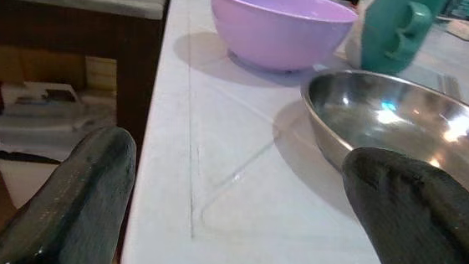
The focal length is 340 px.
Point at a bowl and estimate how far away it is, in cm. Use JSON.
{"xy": [278, 22], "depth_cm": 27.0}
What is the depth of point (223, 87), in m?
0.285
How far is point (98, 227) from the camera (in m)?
0.072
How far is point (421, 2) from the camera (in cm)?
31.6
